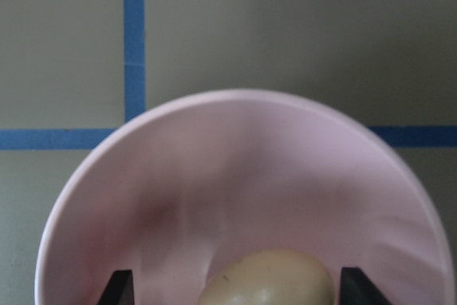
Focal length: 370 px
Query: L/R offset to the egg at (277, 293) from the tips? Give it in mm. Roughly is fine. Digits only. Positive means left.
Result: -14
